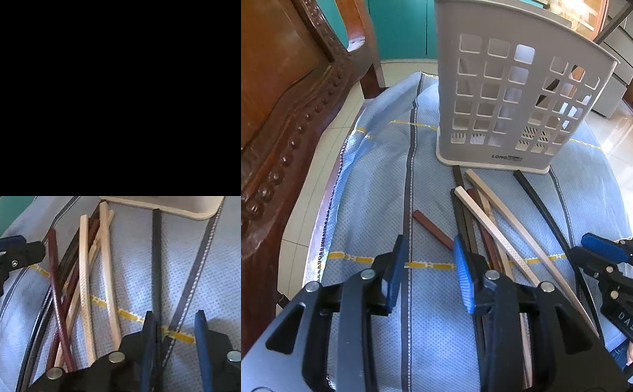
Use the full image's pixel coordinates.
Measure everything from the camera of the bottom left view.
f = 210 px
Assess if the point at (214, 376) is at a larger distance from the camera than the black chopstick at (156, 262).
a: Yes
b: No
b
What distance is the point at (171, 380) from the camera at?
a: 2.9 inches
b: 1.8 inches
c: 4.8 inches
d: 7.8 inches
c
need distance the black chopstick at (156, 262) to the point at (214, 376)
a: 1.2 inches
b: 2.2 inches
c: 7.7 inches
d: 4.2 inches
d
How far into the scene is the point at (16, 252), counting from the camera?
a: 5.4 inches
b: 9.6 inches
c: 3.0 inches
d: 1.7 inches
a
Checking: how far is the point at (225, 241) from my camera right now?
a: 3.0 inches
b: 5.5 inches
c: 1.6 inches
b
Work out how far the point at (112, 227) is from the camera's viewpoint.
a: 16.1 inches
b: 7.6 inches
b
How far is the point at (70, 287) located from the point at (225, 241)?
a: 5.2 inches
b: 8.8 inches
a
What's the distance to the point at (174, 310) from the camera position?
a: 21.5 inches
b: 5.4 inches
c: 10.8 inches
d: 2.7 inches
b
